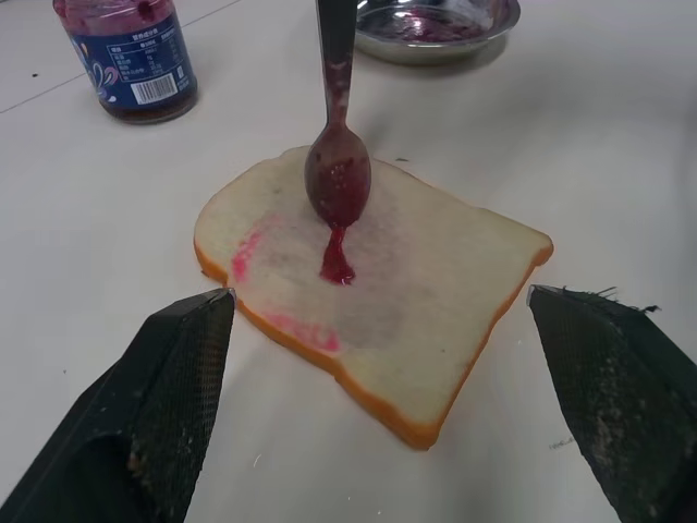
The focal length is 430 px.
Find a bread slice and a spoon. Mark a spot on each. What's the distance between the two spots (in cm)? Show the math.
Bread slice: at (436, 315), depth ≈ 15.7 cm
Spoon: at (335, 132), depth ≈ 15.2 cm
Difference in the image plane ≈ 7.5 cm
Depth difference = 15.7 - 15.2 = 0.5 cm
Total distance = sqrt(difference in the image plane^2 + depth difference^2) = sqrt(7.5^2 + 0.5^2) = 7.5 cm
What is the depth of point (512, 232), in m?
0.181
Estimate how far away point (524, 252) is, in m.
0.175
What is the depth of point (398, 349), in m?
0.148
